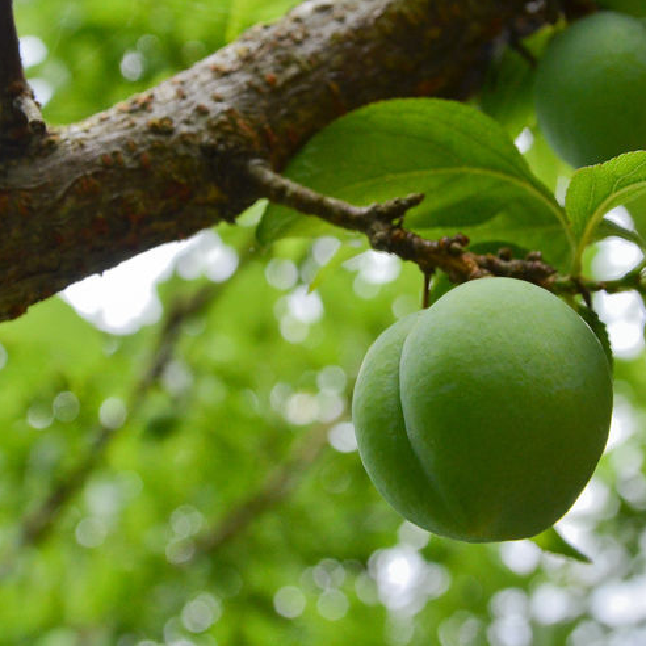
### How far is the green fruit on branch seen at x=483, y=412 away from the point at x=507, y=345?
0.4in

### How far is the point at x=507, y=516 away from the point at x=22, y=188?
3.8in

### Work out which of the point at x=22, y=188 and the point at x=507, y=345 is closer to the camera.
the point at x=507, y=345

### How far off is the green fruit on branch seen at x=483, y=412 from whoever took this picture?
6.8in

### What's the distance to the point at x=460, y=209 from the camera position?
9.1in

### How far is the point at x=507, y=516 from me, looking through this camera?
6.9in

